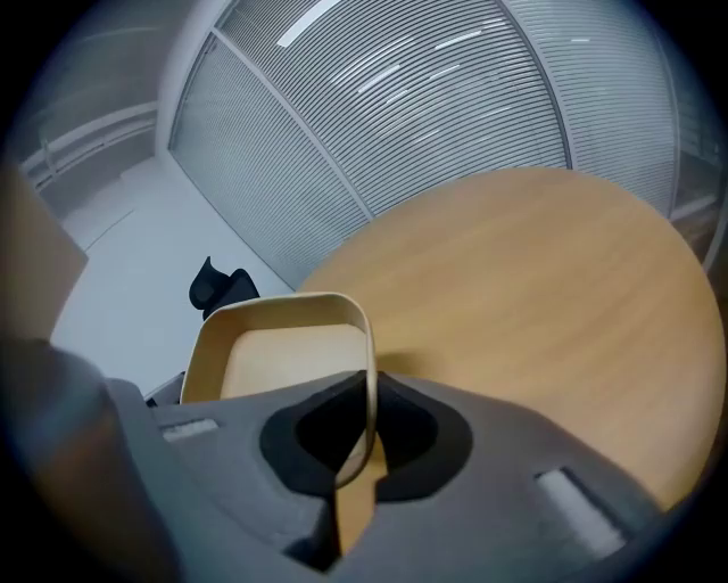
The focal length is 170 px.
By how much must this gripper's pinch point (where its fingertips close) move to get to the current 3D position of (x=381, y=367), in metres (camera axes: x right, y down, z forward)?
(0.031, 0.061, 0.132)

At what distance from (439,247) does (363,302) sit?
211mm

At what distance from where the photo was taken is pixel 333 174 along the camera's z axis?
34.27 inches

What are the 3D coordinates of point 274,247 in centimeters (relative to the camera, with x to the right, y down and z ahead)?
(-78.9, -36.3, 137.6)

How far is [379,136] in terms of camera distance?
0.683m

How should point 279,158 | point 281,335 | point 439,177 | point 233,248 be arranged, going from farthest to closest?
point 233,248 → point 279,158 → point 439,177 → point 281,335

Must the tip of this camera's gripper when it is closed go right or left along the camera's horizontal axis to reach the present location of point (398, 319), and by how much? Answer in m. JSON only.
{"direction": "right", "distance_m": 0.064}

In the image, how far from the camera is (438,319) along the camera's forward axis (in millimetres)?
240

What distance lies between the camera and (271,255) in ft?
4.778

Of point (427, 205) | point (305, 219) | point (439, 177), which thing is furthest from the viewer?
point (305, 219)

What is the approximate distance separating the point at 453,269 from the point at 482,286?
0.237 feet

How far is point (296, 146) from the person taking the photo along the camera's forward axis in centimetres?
78.1

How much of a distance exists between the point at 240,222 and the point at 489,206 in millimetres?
1720

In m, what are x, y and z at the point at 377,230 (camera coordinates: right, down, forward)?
(0.049, -0.248, 0.703)

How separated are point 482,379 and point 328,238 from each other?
1206mm

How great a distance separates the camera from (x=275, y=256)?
1453 mm

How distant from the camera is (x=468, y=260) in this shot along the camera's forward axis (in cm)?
28.2

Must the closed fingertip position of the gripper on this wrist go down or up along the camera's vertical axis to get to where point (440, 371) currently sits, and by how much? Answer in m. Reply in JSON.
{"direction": "down", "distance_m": 0.046}

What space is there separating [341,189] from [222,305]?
980 mm

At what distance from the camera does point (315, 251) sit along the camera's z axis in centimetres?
129.9

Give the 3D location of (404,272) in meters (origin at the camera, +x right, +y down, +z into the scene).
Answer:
(0.086, -0.037, 0.374)

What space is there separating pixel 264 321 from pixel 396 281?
27.5cm

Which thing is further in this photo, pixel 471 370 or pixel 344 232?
pixel 344 232

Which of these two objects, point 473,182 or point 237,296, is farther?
point 237,296

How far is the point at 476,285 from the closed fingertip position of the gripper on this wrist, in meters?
0.229

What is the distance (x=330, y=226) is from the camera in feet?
3.659

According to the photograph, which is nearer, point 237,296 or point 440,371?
point 440,371
